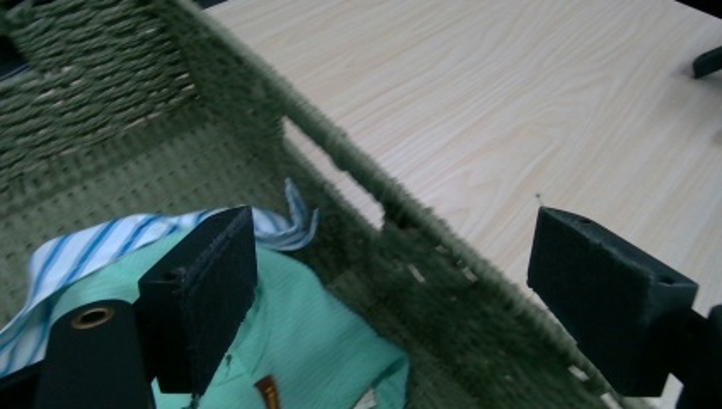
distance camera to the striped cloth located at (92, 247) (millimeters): 182
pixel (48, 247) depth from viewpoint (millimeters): 178
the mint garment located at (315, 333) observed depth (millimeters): 191
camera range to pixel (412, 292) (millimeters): 183
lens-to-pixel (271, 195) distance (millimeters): 273
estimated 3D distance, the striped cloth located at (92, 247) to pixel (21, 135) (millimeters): 146
